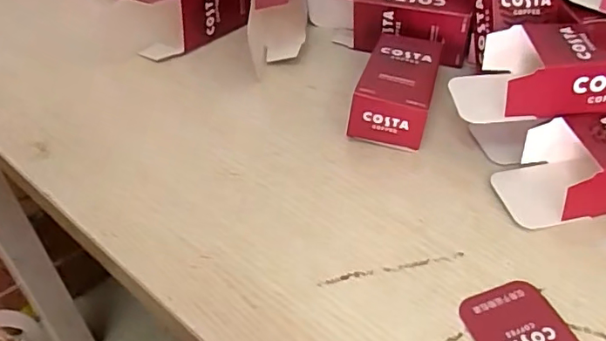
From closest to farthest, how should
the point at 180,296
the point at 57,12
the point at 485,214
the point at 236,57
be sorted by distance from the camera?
the point at 180,296 < the point at 485,214 < the point at 236,57 < the point at 57,12

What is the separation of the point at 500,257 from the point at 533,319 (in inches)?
1.84

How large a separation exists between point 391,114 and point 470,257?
0.395ft

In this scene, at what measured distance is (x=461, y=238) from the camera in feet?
1.153

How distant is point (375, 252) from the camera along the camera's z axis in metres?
0.343

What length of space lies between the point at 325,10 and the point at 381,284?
319 mm

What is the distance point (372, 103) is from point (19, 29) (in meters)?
0.356

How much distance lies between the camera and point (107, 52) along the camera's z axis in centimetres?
52.2

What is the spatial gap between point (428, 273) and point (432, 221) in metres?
0.043

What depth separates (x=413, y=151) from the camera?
0.417 metres

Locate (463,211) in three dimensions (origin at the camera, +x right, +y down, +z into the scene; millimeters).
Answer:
(111, 28, 368)

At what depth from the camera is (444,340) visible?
0.296 m

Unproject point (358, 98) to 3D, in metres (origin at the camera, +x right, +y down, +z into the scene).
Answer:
(0.042, -0.053, 0.405)

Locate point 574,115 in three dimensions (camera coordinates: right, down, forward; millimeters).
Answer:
(199, -40, 381)

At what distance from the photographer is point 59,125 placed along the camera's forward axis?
17.43 inches

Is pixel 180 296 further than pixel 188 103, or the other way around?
pixel 188 103

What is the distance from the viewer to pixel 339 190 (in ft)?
1.273

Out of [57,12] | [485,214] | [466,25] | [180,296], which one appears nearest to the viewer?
[180,296]

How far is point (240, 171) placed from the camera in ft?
1.328

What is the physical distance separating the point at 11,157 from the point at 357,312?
0.897 ft

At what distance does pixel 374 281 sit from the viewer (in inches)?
13.04

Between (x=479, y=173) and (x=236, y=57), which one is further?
(x=236, y=57)

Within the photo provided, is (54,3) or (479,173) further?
(54,3)
